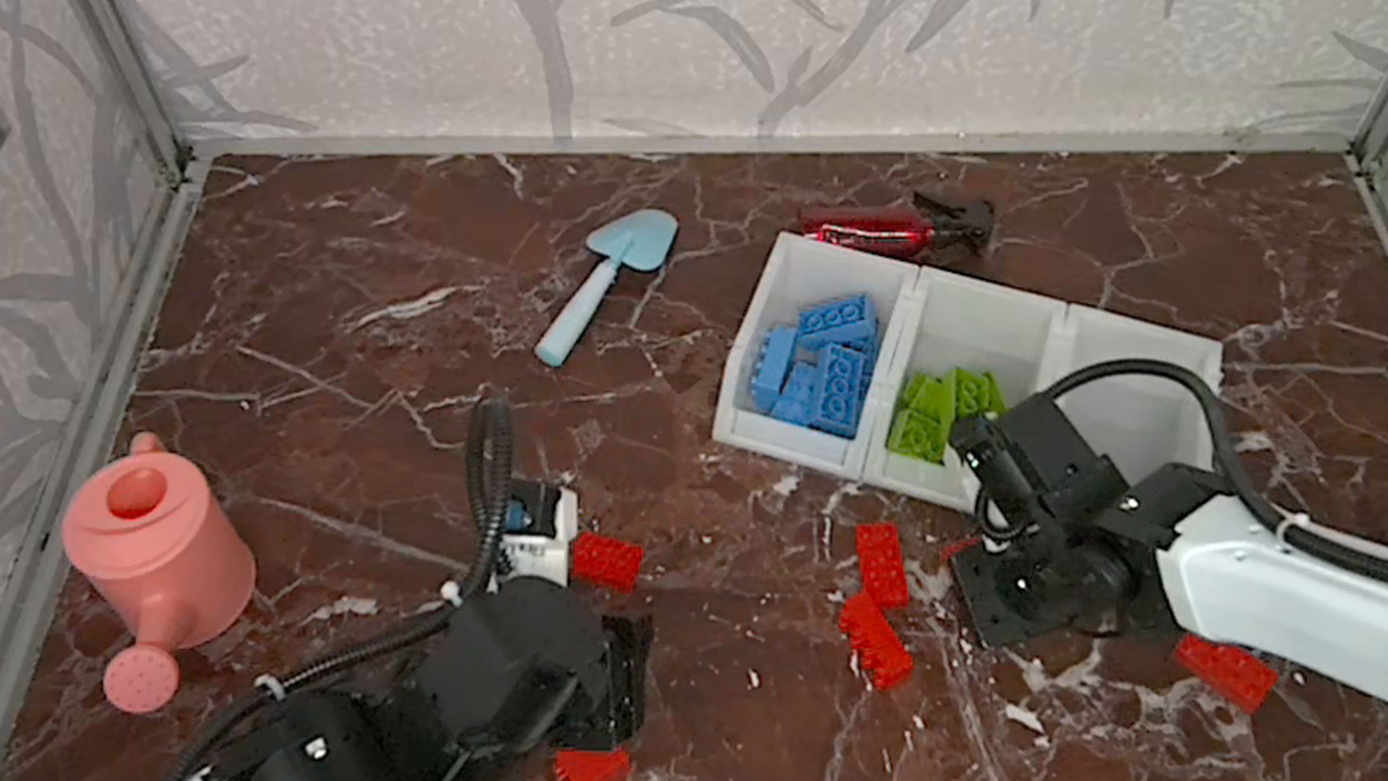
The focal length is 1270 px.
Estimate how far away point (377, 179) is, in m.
1.213
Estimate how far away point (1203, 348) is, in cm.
99.1
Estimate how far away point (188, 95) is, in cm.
122.2
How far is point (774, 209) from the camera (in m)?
1.187
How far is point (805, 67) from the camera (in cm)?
120.7
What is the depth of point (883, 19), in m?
1.171
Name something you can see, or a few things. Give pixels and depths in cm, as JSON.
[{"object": "red lego slim", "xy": [872, 635], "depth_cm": 89.4}, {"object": "blue lego near bins", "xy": [833, 363], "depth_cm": 101.6}, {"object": "blue lego diagonal", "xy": [776, 344], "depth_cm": 104.5}, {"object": "blue lego horizontal", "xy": [853, 317], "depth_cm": 104.4}, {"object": "pink watering can", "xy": [150, 523], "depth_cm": 85.0}]
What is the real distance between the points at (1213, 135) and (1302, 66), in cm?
10.7
